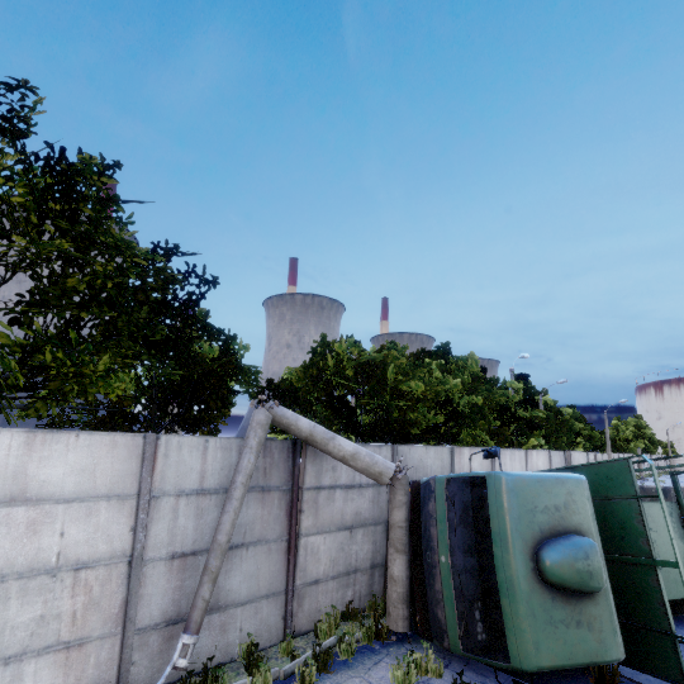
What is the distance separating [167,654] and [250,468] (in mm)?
2966

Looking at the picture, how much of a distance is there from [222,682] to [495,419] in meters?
17.9

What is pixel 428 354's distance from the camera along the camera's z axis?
25.5 meters

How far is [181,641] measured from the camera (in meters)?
5.66

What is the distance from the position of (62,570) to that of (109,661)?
4.91ft

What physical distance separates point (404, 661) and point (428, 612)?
1486 mm

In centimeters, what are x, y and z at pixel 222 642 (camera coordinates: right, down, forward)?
(-201, 508, 650)

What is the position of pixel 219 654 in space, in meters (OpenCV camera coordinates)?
(-2.04, 5.23, 6.44)

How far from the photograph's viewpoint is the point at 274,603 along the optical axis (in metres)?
7.29

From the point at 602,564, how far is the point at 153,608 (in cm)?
686

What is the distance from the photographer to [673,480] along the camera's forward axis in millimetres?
9775

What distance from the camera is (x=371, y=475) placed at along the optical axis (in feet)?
26.2

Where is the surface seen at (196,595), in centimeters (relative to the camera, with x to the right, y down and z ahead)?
(-223, 393, 599)

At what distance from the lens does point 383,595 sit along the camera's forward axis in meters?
9.26

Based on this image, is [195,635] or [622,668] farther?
[622,668]

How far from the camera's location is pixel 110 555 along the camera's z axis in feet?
18.6

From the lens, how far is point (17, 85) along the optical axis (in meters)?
5.50

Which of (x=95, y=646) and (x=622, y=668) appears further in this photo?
(x=622, y=668)

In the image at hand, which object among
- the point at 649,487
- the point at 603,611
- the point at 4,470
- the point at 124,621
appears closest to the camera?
the point at 4,470

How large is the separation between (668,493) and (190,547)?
36.7 feet

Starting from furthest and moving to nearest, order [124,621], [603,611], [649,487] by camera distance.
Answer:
[649,487] → [603,611] → [124,621]

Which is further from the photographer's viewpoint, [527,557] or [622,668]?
[622,668]

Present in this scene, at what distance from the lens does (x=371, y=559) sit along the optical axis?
9114mm
